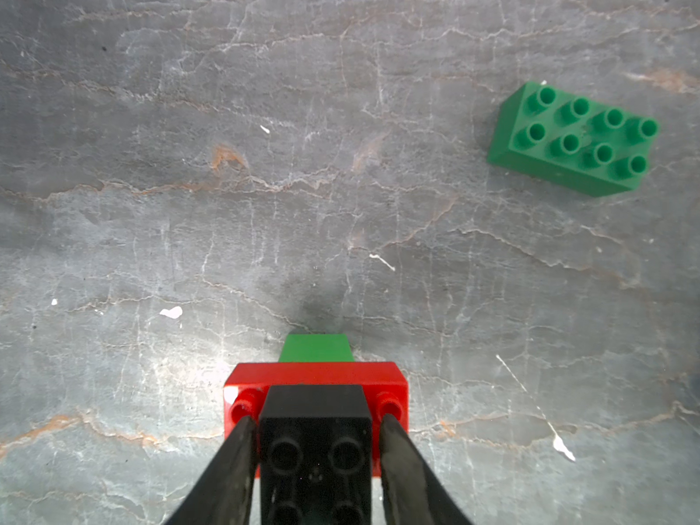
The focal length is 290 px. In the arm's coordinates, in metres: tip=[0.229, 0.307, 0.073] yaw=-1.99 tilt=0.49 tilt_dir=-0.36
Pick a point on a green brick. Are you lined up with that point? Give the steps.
Green brick: at (578, 143)
Spot straight below the gripper: (319, 429)
Offset right in the image ≈ 0.116 m
Offset up in the image ≈ 0.102 m
Image right, in the arm's axes = (cos(yaw), sin(yaw)) = (cos(-1.99), sin(-1.99)) = (-0.407, -0.913)
Image up, in the arm's axes = (-sin(yaw), cos(yaw)) = (0.913, -0.407)
Move = offset right × image right + offset up × image up = 0.116 × (-0.407, -0.913) + 0.102 × (0.913, -0.407) = (0.046, -0.147) m
New position = tip + move = (0.229, 0.307) + (0.046, -0.147) = (0.275, 0.160) m
Length of the move = √(0.046² + (-0.147)²) = 0.154 m
Lined up (within 0.02 m)? 0.154 ≥ 0.02, so no
